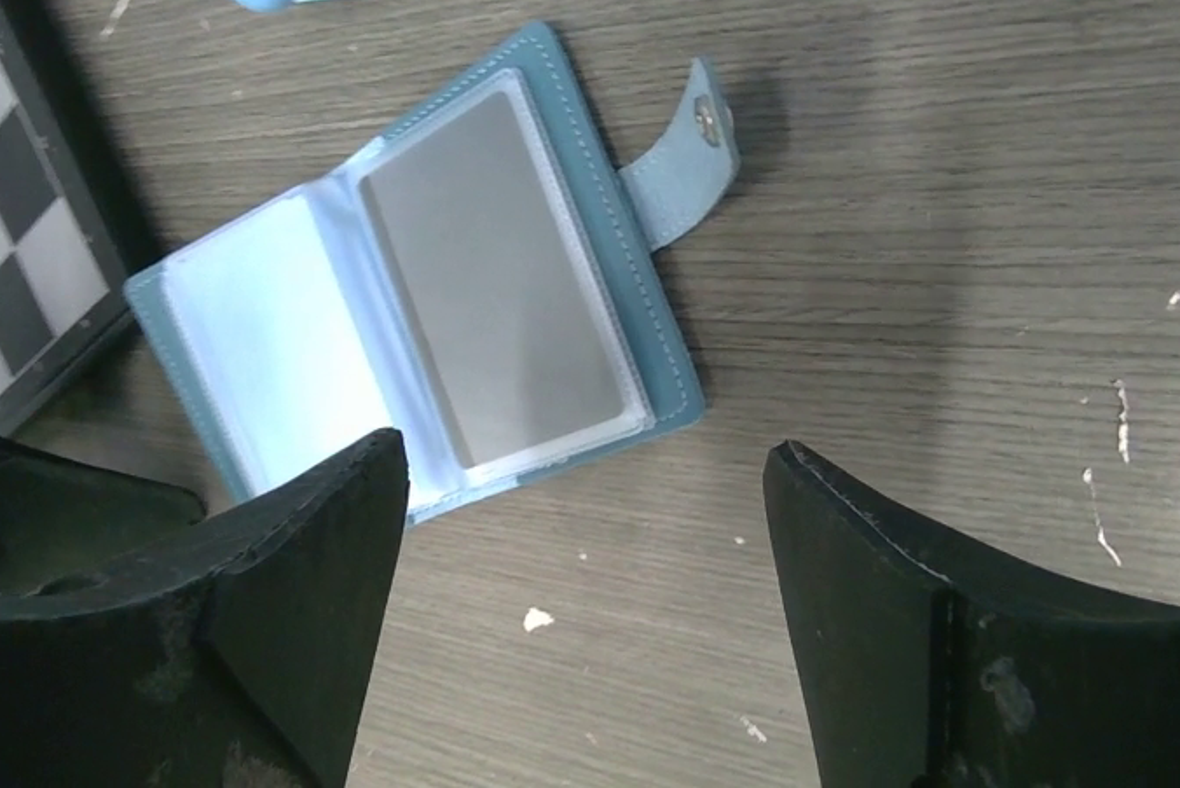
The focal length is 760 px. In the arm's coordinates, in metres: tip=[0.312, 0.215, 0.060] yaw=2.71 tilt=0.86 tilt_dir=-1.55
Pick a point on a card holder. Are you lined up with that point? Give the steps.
Card holder: pixel (428, 299)
Where the gripper would land if lowered straight down: (651, 424)
Offset right in the image: about -0.064 m
Offset up in the image: about 0.029 m
Image right, in the arm's axes = (cos(yaw), sin(yaw)) = (cos(2.71), sin(2.71)) = (-0.908, 0.418)
Image up, in the arm's axes = (-sin(yaw), cos(yaw)) = (-0.418, -0.908)
Move = offset right * image right + offset up * image up = -0.064 * (-0.908, 0.418) + 0.029 * (-0.418, -0.908) = (0.046, -0.053) m
New position = tip + move = (0.312, 0.215) + (0.046, -0.053) = (0.358, 0.162) m
Distance to move = sqrt(0.046^2 + (-0.053)^2) = 0.070 m
Lined up (within 0.02 m)? 0.070 >= 0.02, so no
